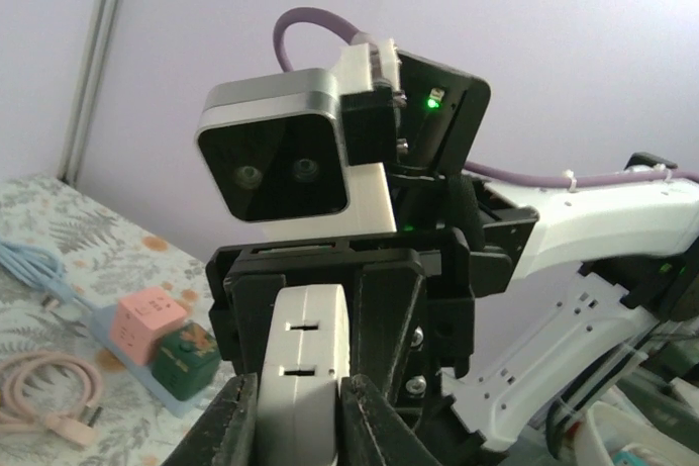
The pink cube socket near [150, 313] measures 8.2 cm across.
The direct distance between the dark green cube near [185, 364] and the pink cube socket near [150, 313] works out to 7.6 cm.
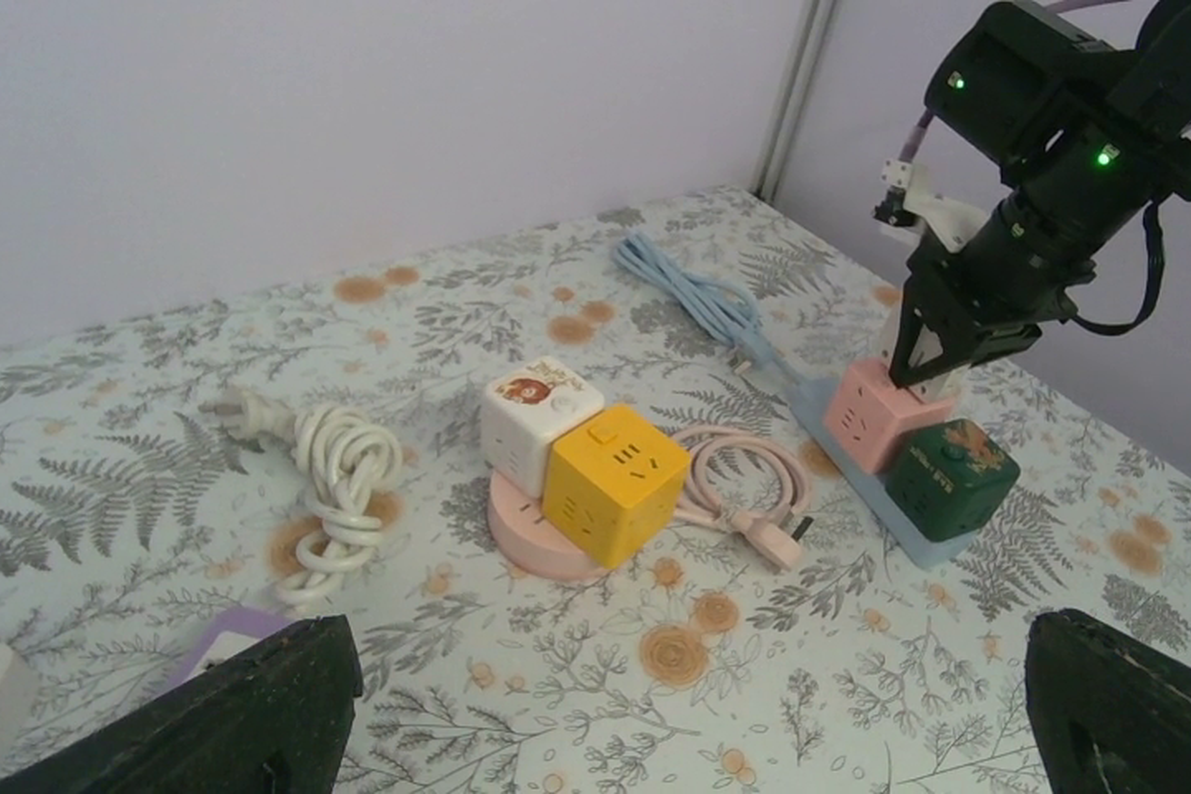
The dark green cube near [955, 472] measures 7.3 cm across.
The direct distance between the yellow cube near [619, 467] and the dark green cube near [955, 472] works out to 21.5 cm.
